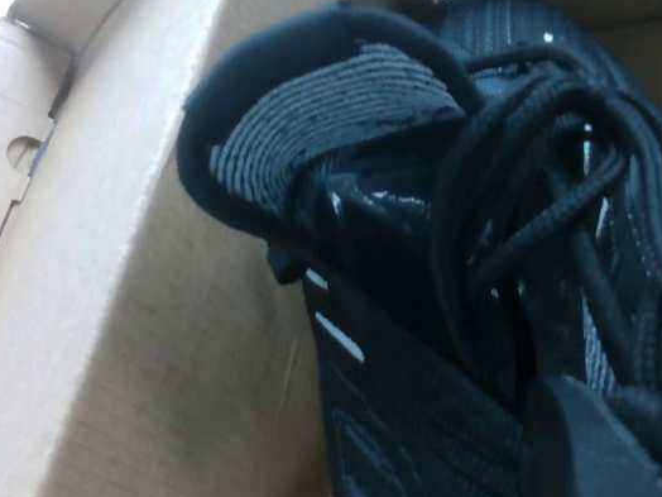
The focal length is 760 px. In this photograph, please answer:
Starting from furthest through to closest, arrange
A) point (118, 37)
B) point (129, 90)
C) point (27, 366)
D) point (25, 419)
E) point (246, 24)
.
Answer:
point (118, 37) → point (129, 90) → point (246, 24) → point (27, 366) → point (25, 419)

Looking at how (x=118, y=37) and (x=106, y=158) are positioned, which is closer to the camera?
(x=106, y=158)

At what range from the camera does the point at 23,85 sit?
0.380 meters

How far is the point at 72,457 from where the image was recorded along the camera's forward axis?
15.4cm

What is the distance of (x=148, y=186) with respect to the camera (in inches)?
7.09

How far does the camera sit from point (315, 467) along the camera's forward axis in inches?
9.67

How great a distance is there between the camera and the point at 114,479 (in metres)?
0.164

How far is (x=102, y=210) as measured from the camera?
0.653ft

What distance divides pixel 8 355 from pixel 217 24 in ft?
0.358

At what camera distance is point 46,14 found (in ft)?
1.254

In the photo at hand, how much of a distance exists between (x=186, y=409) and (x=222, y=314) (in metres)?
0.028

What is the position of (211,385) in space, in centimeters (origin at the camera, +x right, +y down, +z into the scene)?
(-3.1, 3.5, 19.7)

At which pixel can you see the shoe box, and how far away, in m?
[147,334], 0.175 m

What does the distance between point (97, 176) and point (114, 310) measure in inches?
2.75

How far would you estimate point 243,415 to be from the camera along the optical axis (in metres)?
0.209

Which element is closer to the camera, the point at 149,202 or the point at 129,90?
the point at 149,202

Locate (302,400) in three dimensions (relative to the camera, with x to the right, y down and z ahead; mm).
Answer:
(-9, 48, 240)

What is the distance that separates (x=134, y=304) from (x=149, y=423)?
0.028 metres
